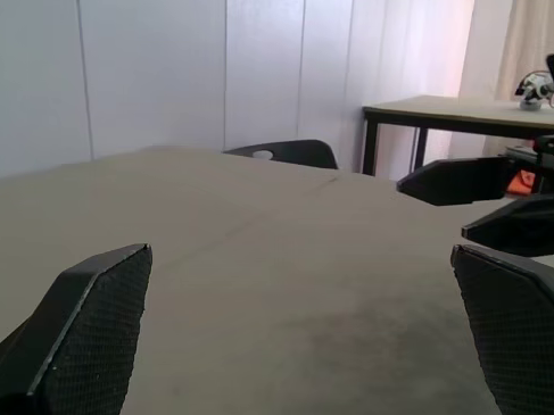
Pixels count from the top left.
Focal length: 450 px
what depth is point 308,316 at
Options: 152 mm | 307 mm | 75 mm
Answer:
307 mm
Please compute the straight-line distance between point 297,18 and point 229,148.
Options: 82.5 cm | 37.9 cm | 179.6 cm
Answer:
37.9 cm
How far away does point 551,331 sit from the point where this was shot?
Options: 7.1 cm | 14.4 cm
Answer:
7.1 cm
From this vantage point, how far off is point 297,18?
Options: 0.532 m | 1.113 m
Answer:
1.113 m
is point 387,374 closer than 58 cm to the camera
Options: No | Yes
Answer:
Yes
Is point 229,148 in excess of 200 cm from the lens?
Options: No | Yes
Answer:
No
